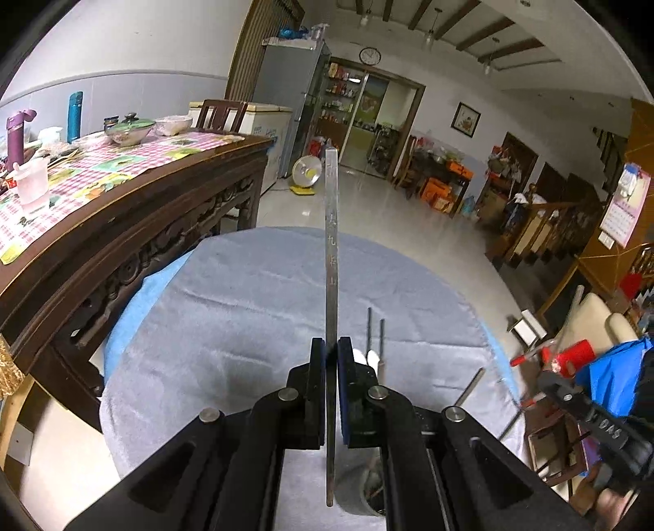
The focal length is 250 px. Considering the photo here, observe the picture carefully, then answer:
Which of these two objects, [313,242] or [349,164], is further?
[349,164]

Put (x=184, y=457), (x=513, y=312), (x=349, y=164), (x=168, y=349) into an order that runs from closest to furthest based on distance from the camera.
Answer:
1. (x=184, y=457)
2. (x=168, y=349)
3. (x=513, y=312)
4. (x=349, y=164)

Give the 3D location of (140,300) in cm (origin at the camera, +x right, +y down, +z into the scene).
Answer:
(-33.4, 3.7, 36.3)

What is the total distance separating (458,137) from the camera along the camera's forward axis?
348.4 centimetres

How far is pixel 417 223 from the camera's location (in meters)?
2.90

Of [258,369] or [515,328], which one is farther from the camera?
[515,328]

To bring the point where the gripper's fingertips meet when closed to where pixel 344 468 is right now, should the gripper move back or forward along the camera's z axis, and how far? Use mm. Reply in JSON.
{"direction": "forward", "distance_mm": 136}

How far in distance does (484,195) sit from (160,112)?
5.01 meters

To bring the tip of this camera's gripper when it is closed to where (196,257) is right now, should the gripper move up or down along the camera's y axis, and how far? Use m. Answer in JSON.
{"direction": "up", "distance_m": 0.085}

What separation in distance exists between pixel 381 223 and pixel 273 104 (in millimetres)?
1787

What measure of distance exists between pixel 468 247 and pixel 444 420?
3.35m

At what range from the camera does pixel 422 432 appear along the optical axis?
0.205ft

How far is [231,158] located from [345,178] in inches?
128.54

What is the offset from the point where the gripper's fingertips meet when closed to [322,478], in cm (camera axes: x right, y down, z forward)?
(-0.4, 22.1, 12.0)

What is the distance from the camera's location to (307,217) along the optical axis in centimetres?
217.2

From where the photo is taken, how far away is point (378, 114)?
12.341ft

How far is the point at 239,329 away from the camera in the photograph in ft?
1.31

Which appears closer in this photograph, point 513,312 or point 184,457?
point 184,457

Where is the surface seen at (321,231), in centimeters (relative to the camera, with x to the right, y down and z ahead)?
(-1.2, -14.5, 73.8)

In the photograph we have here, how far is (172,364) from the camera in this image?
310 millimetres

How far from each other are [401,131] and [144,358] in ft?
15.51

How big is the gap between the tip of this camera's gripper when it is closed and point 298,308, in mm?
351

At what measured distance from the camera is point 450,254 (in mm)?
2471

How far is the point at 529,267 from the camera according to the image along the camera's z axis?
7.725ft

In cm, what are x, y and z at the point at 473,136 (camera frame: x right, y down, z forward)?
(267.1, -259.1, 340.0)

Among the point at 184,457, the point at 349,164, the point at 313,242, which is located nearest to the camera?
the point at 184,457

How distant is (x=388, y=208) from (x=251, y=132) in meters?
2.06
